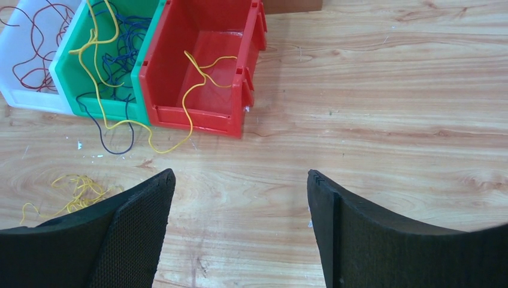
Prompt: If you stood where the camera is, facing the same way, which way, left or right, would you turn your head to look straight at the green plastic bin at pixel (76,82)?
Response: left

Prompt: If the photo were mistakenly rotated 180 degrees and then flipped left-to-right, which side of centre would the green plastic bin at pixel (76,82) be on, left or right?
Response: left

